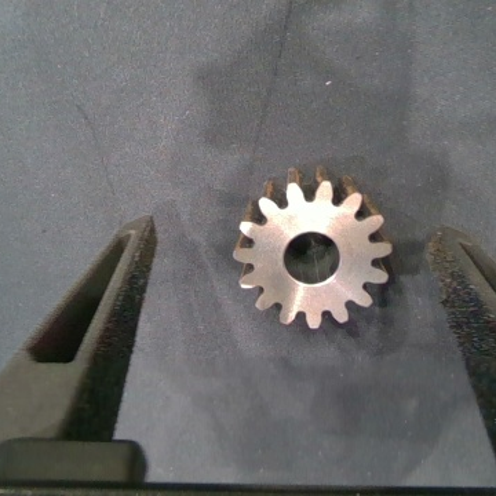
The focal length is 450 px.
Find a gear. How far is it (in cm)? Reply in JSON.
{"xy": [312, 245], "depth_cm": 13.4}
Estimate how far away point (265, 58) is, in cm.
12.7
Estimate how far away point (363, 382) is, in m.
0.16
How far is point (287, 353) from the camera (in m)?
0.16
